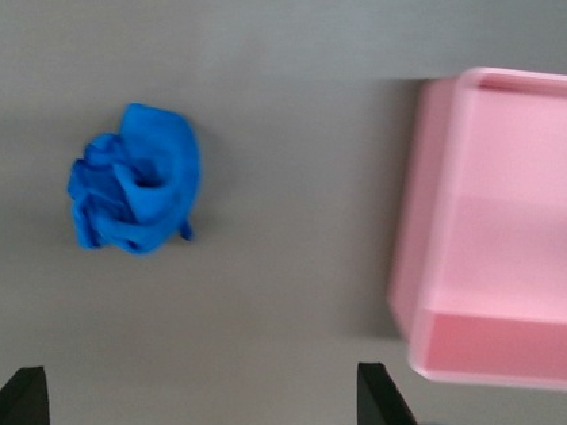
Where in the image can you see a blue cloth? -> (x=135, y=177)
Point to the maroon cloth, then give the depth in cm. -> can't see any maroon cloth
